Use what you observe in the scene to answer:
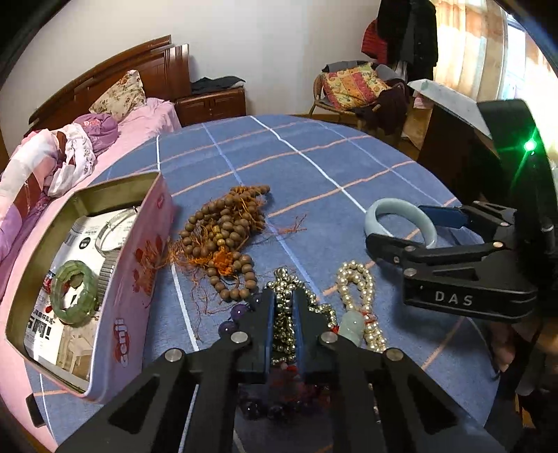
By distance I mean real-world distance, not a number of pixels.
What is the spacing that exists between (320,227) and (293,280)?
0.066 meters

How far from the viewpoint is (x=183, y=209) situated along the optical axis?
0.205 meters

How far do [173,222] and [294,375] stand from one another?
17.3 centimetres

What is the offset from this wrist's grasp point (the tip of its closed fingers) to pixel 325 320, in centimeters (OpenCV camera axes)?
(2.0, 0.1, -3.9)

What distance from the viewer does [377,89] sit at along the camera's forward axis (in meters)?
0.983

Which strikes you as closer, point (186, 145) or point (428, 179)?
point (428, 179)

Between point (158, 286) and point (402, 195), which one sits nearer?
point (158, 286)

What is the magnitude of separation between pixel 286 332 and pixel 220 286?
57 mm

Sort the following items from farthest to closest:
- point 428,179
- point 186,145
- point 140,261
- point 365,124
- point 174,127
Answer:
point 174,127 → point 365,124 → point 186,145 → point 428,179 → point 140,261

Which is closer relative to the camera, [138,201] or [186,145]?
[138,201]

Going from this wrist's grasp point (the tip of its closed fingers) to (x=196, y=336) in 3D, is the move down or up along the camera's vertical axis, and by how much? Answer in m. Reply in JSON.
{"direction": "down", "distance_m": 0.029}

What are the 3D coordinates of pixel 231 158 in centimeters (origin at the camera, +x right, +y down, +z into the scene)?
(-6.5, -10.8, 26.3)

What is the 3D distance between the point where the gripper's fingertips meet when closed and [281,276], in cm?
1.6

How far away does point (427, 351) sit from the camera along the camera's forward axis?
0.108m

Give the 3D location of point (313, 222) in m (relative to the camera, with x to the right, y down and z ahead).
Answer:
(0.029, -0.017, 0.192)

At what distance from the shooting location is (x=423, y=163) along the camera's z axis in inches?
39.62

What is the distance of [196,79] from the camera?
4.509 feet

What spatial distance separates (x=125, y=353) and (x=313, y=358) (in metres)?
0.111

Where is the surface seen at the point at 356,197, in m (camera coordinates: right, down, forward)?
(0.080, -0.046, 0.215)

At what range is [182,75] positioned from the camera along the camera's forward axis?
1.132 metres

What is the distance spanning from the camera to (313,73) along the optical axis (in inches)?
62.63

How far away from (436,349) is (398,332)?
3.5 centimetres

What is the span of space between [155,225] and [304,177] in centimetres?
16.4

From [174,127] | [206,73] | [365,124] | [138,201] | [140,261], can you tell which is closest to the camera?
[140,261]

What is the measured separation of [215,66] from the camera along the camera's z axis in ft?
4.379

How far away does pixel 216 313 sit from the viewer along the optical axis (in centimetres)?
13.6

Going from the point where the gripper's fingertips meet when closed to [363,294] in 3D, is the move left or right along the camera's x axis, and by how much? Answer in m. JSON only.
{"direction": "right", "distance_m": 0.058}
